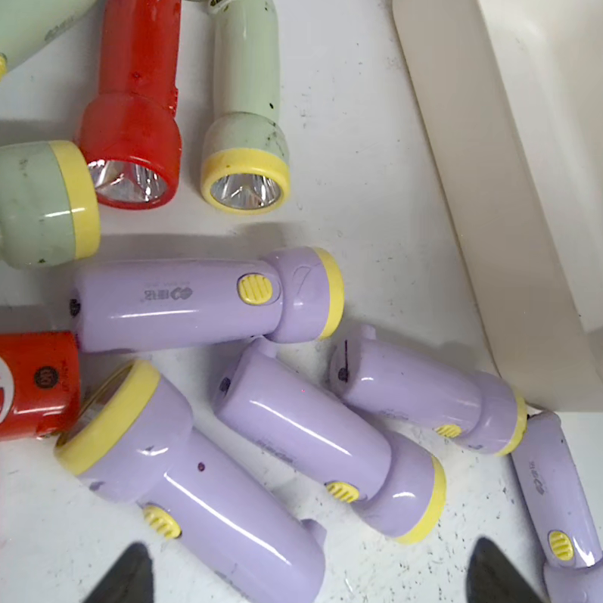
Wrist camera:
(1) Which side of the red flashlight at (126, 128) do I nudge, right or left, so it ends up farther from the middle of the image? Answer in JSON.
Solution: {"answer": "right"}
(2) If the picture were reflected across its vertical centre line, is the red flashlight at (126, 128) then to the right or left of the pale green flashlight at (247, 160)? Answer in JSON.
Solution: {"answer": "right"}
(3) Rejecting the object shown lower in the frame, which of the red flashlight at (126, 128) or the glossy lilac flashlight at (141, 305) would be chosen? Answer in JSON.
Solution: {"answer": "the red flashlight"}
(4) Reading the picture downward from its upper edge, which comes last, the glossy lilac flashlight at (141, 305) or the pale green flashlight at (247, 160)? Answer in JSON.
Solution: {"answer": "the glossy lilac flashlight"}
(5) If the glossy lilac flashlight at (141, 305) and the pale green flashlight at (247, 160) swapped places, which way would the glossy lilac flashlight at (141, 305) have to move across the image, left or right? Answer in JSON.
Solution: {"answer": "right"}
